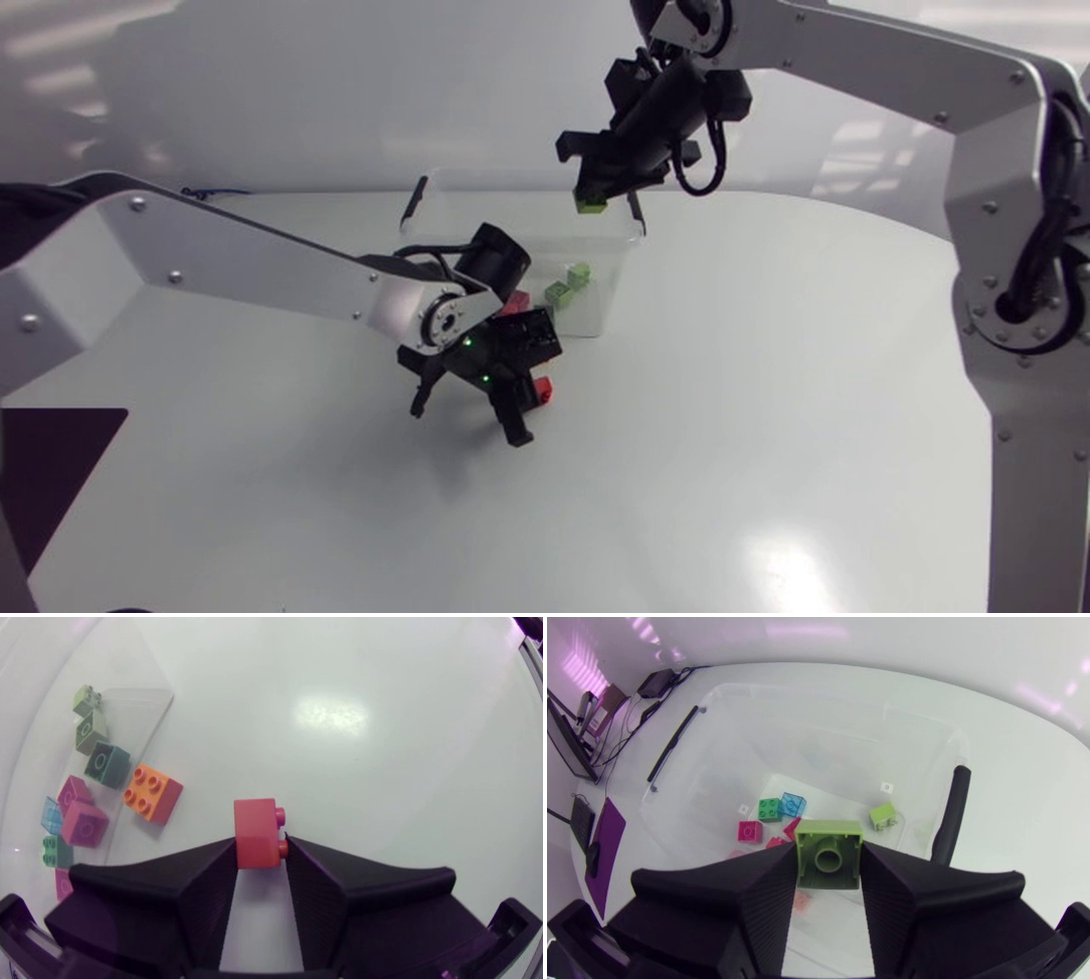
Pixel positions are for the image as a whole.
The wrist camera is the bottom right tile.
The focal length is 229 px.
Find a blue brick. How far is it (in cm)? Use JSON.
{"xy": [790, 805], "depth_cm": 33.4}
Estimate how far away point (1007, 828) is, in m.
0.26
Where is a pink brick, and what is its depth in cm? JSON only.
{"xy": [749, 830], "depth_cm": 32.1}
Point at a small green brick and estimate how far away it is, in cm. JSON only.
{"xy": [883, 814], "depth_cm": 27.8}
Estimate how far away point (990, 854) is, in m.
0.26
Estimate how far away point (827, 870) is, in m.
0.10
